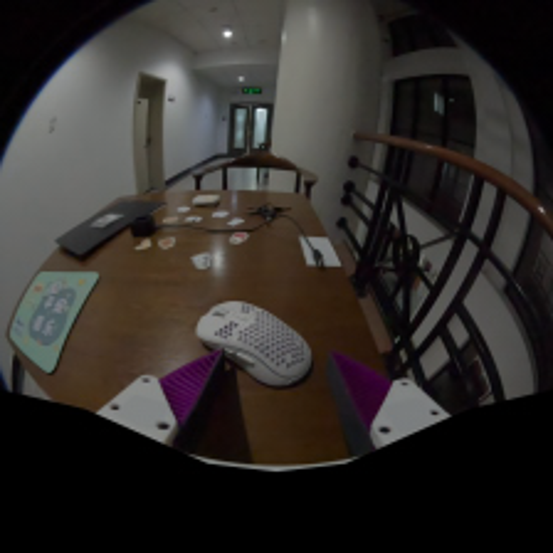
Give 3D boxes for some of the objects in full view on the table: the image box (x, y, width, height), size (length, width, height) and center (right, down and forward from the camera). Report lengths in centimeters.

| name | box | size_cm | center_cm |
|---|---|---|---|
| white computer mouse | [198, 301, 113, 87] | [11.0, 5.3, 3.9] | [-2.2, 6.5, 20.0] |

